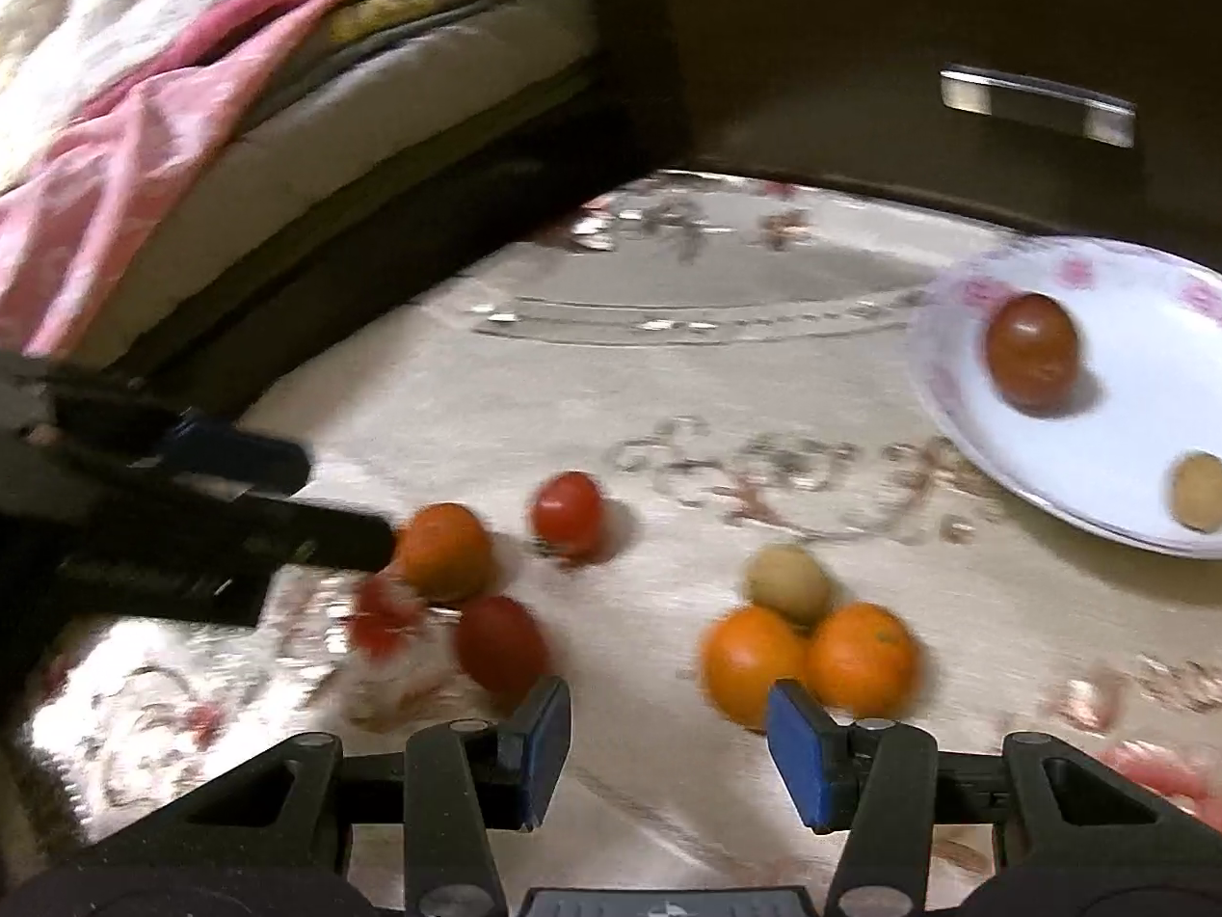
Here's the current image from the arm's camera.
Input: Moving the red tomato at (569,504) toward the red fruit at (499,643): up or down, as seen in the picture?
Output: Down.
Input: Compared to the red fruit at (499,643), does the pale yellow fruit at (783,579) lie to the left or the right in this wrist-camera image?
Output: Right.
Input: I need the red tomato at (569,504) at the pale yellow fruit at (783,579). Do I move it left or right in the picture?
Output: Right.
